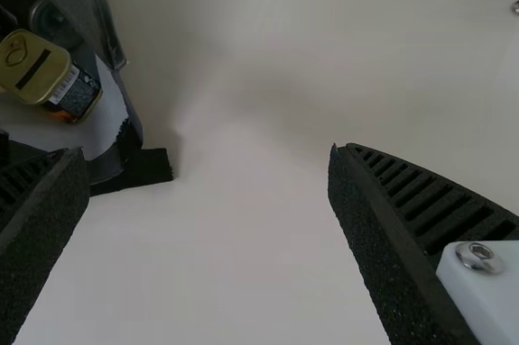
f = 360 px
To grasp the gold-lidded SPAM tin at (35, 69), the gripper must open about 0.056 m.
